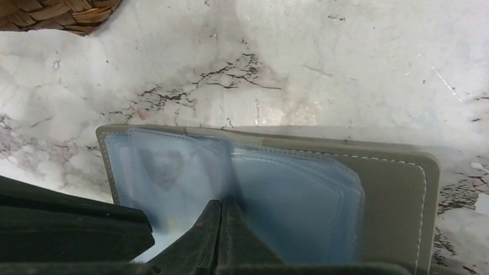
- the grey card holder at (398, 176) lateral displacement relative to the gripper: 5.8 centimeters right
